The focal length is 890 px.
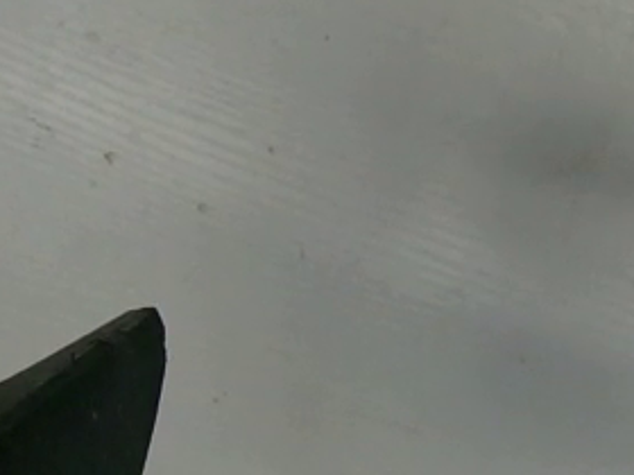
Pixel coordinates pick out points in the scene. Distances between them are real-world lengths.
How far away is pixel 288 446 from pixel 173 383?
0.041m

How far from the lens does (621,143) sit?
0.768 feet

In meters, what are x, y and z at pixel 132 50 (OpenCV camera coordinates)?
(-0.052, -0.054, 0.262)

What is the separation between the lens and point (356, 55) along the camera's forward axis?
246mm

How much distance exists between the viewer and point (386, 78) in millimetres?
246

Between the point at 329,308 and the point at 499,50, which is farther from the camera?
the point at 329,308

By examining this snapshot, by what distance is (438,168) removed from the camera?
0.248 metres

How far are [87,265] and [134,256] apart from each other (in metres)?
0.016

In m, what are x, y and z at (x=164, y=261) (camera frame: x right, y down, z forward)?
(-0.045, 0.007, 0.277)

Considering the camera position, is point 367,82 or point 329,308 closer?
point 367,82

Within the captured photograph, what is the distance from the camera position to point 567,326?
251 mm

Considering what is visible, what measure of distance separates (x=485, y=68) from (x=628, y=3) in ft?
0.137

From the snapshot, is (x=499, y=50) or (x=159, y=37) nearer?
(x=499, y=50)

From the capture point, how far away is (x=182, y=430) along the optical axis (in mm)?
290

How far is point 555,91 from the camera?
9.25 inches

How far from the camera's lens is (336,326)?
0.268 meters

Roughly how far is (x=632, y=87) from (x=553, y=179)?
1.31 inches

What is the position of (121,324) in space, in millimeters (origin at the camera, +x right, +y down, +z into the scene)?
(-29, 13, 143)

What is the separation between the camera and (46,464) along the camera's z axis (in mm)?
112

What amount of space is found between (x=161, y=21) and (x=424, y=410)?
13.7 cm

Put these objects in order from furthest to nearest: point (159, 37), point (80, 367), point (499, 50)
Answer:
point (159, 37)
point (499, 50)
point (80, 367)

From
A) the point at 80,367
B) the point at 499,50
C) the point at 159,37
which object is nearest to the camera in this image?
the point at 80,367

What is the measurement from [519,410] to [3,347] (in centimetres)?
16.3
